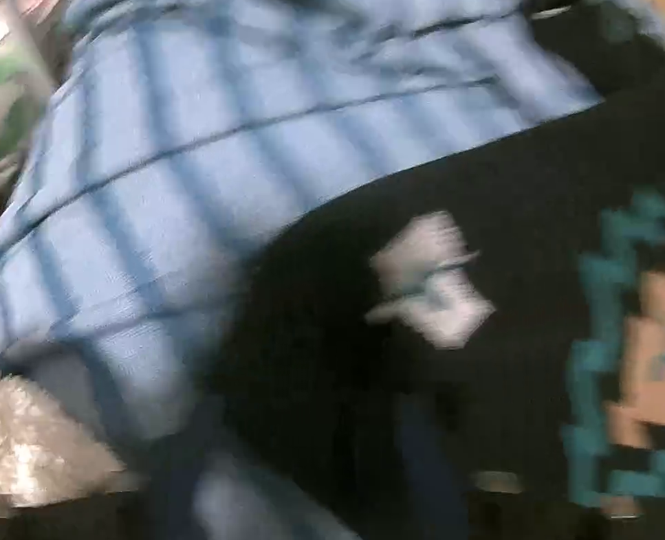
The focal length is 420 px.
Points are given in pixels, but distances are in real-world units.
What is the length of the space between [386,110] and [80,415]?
0.239 metres

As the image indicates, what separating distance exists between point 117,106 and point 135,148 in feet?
0.123

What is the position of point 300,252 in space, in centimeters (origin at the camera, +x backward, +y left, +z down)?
(-20.7, 1.5, -0.9)

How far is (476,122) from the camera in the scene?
0.258 metres

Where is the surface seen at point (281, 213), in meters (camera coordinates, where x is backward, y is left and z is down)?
(-0.215, 0.026, -0.029)

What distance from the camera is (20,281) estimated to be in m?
0.191

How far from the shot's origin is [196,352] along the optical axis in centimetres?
19.4

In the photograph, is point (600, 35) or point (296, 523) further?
point (600, 35)

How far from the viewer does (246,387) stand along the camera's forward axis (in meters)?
0.191

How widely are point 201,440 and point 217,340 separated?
5.0 centimetres

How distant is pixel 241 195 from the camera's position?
0.703 ft

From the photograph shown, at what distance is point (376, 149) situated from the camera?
234 millimetres

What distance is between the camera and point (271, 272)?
206 mm

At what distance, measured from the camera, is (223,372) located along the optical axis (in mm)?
193

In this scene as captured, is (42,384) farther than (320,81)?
No

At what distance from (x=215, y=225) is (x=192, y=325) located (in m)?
0.052

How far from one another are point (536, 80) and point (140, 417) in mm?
326

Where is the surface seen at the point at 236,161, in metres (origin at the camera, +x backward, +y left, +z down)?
(-0.217, 0.050, -0.058)

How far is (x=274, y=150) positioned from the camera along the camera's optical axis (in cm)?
22.1

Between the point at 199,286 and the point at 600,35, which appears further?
the point at 600,35

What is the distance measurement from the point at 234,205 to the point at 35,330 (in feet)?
0.420
